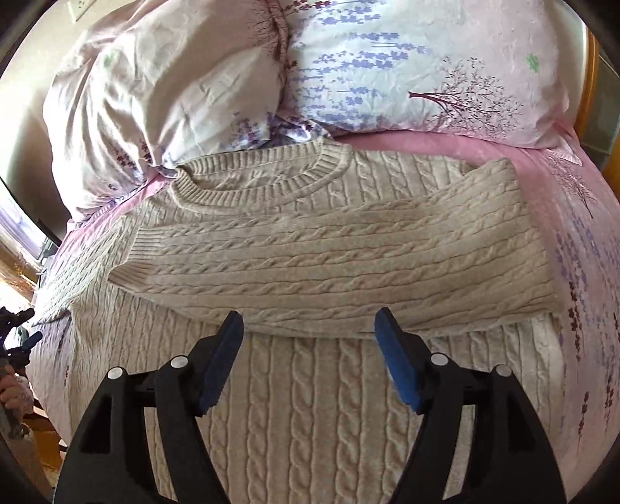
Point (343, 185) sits 20.5 cm from the camera.
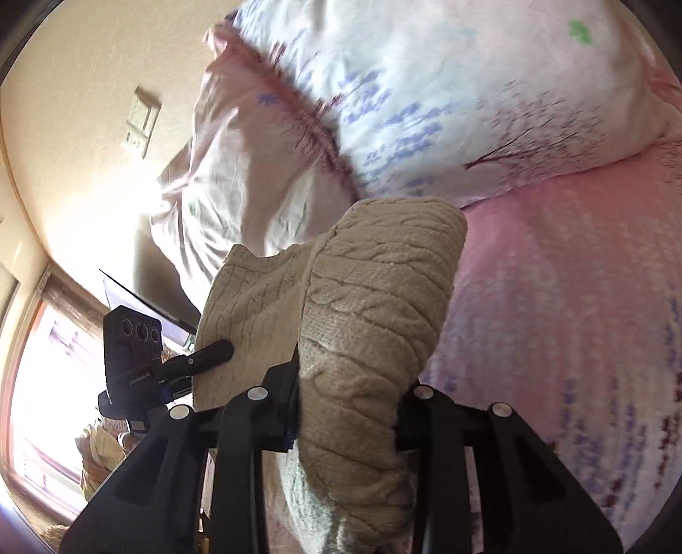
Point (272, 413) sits 7.9 cm from the camera.
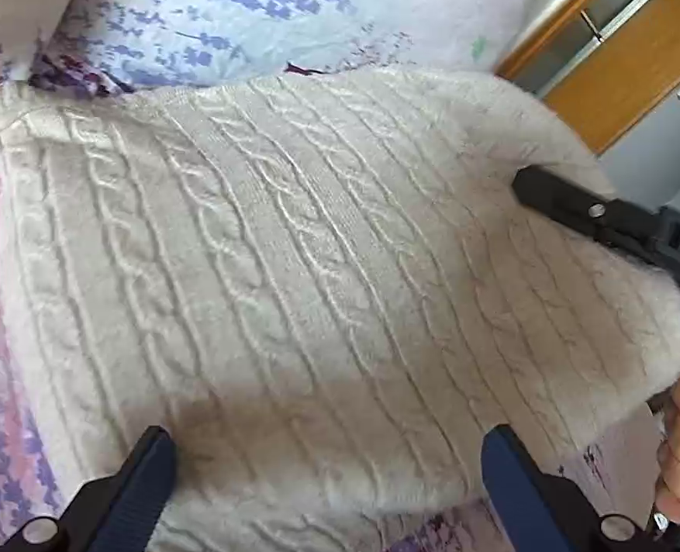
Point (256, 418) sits 13.5 cm from the camera.
